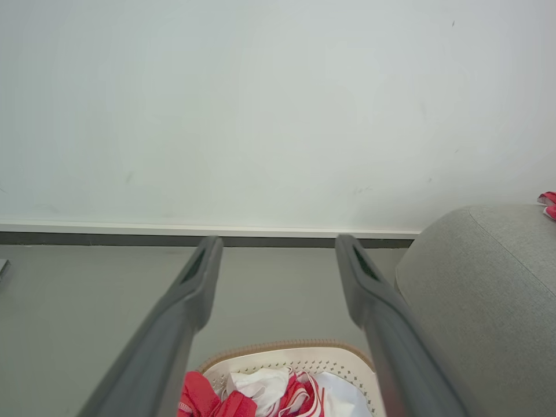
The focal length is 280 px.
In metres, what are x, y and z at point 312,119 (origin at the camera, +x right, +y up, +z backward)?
(0.075, 0.193, -0.617)

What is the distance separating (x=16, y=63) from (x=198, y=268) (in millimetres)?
611

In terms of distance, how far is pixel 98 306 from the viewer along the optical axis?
57.0cm

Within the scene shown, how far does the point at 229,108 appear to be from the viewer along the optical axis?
571mm

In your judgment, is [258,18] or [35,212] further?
[35,212]

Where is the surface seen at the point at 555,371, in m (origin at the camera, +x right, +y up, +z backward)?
(0.367, -0.215, -0.346)

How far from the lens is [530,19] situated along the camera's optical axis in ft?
1.87

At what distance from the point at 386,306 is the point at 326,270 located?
2.444ft

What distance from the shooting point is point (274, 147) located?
0.64 m

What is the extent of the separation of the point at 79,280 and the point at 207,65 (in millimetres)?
536

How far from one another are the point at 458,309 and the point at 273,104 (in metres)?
0.52

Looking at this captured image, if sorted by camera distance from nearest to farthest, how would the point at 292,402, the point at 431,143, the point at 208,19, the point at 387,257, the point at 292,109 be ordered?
the point at 292,402 < the point at 208,19 < the point at 292,109 < the point at 431,143 < the point at 387,257

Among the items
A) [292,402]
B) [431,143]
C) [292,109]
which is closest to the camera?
[292,402]

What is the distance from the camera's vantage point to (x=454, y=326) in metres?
0.49

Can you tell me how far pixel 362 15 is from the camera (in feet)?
1.70

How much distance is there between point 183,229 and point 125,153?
0.746 feet

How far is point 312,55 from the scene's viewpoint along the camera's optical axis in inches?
21.35

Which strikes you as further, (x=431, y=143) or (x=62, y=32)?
(x=431, y=143)

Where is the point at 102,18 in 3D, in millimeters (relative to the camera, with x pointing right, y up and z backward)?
(-281, 305, -446)

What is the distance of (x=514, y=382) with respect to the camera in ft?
1.27

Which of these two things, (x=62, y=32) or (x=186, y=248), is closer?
(x=62, y=32)

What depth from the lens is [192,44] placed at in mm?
494

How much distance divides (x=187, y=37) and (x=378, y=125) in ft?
1.42
